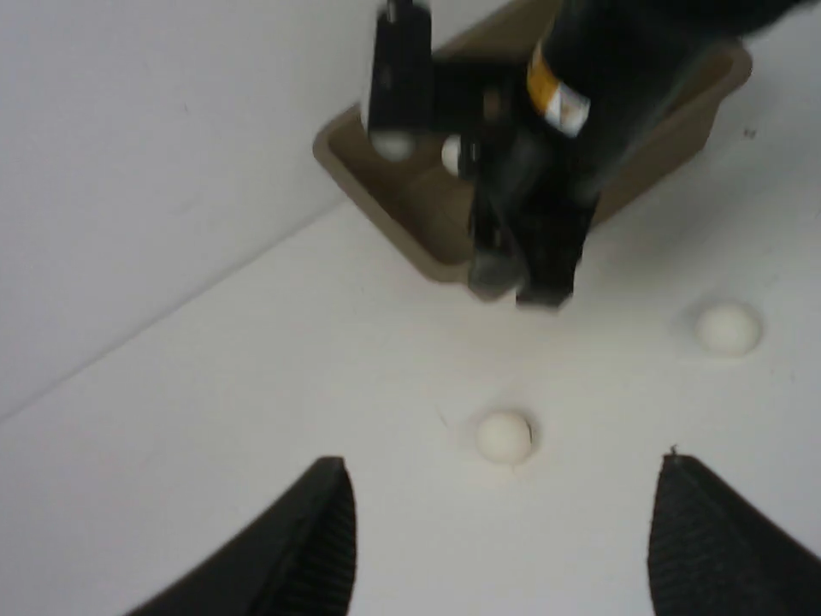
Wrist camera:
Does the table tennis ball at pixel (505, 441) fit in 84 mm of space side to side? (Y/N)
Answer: Y.
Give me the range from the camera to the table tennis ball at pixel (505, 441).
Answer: About 546 mm.
